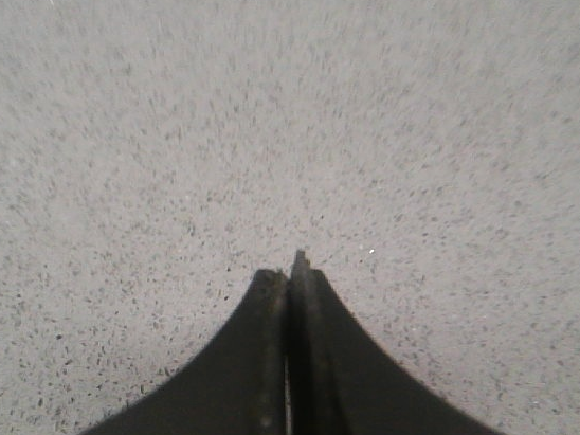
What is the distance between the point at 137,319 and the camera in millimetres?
248

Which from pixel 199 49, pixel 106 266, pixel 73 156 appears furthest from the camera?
pixel 199 49

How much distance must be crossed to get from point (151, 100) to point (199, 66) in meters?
0.04

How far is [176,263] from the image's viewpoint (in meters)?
0.26

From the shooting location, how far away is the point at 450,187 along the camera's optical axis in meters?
0.29

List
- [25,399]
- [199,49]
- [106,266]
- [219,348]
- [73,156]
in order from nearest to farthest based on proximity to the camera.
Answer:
[219,348]
[25,399]
[106,266]
[73,156]
[199,49]

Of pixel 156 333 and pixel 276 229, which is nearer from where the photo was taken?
pixel 156 333

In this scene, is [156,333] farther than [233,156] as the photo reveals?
No

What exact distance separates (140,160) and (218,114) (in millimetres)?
54

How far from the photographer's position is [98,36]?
0.34 meters

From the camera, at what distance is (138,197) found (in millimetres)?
280

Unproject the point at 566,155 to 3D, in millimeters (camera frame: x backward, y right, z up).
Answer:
(-300, 160, 36)

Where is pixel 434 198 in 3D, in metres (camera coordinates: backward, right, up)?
(-0.283, 0.079, 0.010)

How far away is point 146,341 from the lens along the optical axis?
243mm

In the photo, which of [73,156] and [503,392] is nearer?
[503,392]

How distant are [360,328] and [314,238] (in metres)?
0.18

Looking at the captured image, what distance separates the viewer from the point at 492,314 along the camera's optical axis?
0.25 metres

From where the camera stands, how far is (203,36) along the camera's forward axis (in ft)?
1.11

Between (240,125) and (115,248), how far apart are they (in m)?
0.10

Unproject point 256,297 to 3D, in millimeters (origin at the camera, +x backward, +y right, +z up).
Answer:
(-106, -7, -16)

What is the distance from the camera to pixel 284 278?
0.12m

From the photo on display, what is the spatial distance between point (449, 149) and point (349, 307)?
0.11m

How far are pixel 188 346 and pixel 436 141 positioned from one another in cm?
17.8
